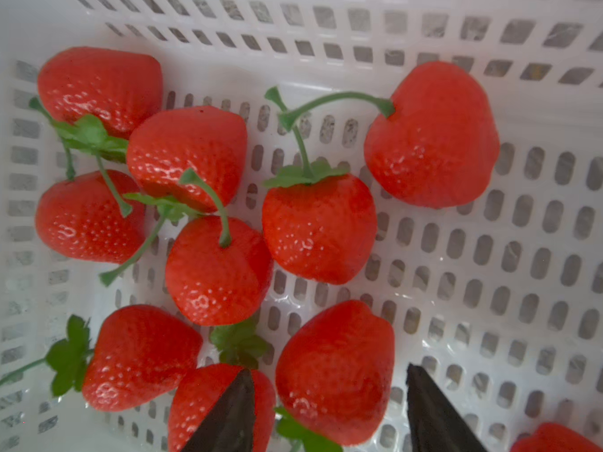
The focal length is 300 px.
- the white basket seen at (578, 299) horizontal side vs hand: right
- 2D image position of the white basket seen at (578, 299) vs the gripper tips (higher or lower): higher
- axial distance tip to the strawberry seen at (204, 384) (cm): 0.9
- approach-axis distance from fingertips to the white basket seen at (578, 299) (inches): 0.8
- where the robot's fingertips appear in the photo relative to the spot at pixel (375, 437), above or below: above
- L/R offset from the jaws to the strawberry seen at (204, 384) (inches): 1.9 left
